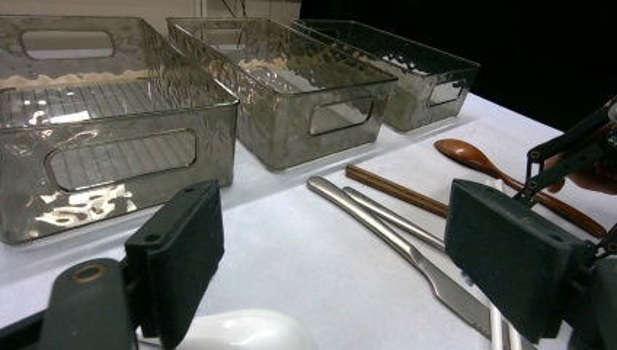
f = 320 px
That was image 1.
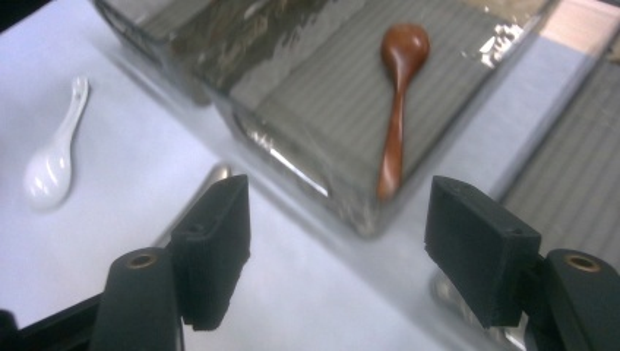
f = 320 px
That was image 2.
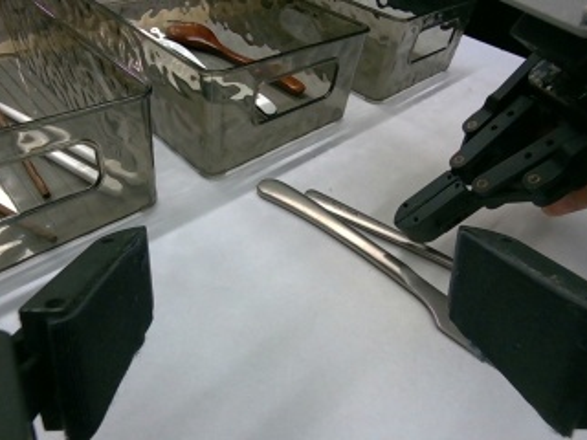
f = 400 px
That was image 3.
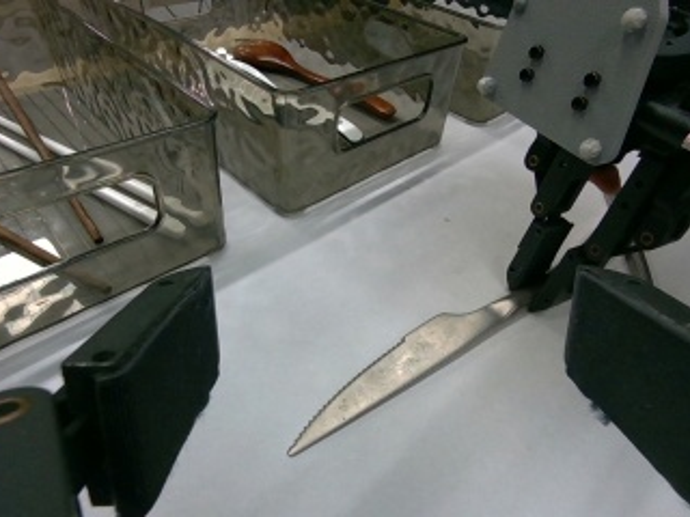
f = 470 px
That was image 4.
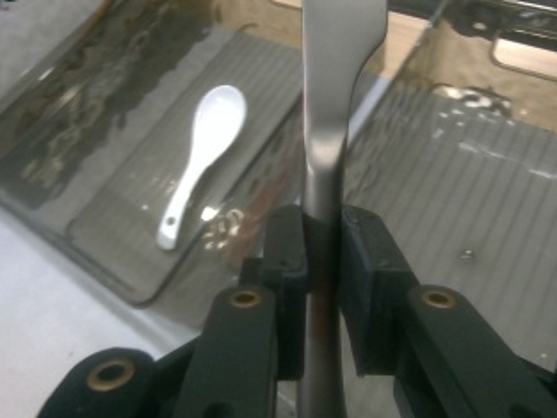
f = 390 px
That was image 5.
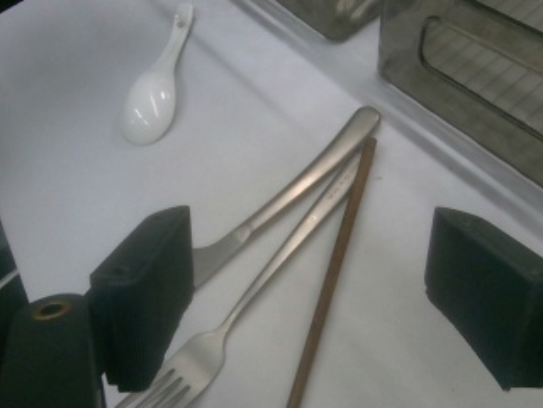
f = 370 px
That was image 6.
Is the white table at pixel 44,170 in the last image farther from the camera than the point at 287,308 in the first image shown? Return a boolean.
True
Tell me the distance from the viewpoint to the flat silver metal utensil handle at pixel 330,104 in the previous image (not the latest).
About 85 millimetres
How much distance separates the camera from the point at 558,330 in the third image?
About 71 millimetres
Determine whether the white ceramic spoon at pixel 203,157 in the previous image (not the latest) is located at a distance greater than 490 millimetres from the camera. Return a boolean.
False
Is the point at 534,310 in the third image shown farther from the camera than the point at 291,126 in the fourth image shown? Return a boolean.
False
